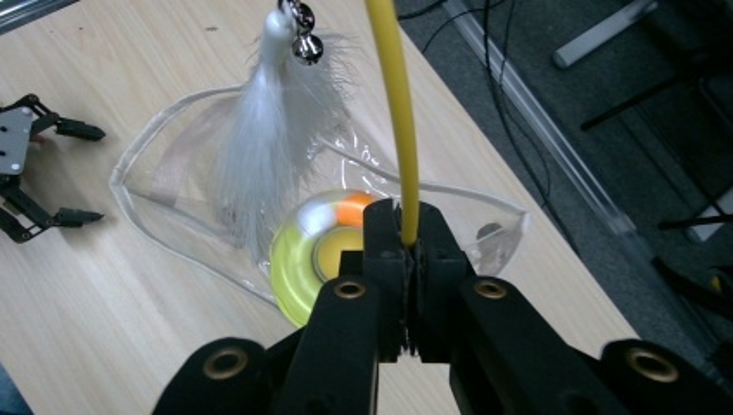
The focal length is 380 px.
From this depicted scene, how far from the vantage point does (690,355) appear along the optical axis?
1.191 m

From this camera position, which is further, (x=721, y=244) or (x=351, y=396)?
(x=721, y=244)

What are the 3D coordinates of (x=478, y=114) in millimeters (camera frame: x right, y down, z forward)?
(374, -307, 1251)

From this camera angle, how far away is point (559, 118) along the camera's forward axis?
128.9cm

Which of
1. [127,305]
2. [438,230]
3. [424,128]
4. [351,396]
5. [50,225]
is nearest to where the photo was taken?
[351,396]

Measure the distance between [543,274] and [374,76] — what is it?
0.344m

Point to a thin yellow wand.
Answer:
(401, 121)

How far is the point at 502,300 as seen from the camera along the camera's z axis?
0.227ft

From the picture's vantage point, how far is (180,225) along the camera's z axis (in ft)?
1.436

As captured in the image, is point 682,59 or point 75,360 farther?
point 682,59

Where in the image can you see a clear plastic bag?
(165, 185)

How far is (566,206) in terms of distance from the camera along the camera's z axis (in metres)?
1.229

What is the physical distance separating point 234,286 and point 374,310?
0.399m

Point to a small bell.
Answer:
[305,47]

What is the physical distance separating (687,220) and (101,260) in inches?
59.67

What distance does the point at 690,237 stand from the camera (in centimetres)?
126.2

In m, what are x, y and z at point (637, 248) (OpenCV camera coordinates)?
(0.899, 0.136, 1.236)

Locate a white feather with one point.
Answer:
(260, 147)

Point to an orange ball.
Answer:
(315,258)

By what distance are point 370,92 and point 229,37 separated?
0.648ft

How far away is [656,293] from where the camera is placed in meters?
1.216

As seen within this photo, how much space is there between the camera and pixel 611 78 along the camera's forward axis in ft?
4.429
